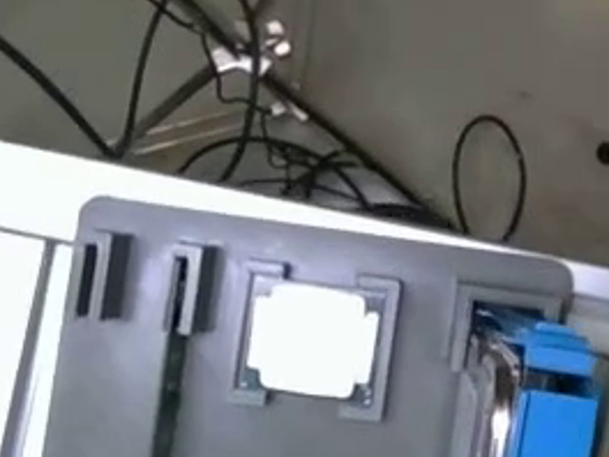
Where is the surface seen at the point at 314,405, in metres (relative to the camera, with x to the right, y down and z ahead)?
(0.005, 0.073, 0.381)

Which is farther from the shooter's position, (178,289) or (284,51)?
(284,51)

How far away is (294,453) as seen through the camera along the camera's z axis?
38.2cm

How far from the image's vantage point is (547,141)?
3.966ft

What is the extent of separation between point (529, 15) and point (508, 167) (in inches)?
8.43

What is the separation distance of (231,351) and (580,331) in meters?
0.147

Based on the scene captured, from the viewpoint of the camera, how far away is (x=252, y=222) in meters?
0.388

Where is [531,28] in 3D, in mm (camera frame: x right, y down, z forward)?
(313, -275, 1220)

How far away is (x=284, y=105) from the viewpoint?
3.934 ft

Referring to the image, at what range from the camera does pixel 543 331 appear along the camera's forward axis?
22.8 centimetres

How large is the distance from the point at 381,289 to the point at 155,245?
96 mm

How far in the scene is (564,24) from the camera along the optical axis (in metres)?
1.215

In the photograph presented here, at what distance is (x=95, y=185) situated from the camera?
403 millimetres

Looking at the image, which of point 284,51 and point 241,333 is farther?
point 284,51

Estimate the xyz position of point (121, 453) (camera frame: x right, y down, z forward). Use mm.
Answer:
(-74, 93, 391)

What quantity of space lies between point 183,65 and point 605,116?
57.5 centimetres

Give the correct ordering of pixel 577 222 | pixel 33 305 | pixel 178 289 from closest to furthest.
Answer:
1. pixel 178 289
2. pixel 33 305
3. pixel 577 222

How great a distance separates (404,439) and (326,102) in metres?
0.905

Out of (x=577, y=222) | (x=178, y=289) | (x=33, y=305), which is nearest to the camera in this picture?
(x=178, y=289)

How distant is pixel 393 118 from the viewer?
4.045 feet

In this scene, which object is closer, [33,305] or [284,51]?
[33,305]

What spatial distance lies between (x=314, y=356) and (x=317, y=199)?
0.826 meters

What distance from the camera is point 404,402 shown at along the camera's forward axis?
1.233ft
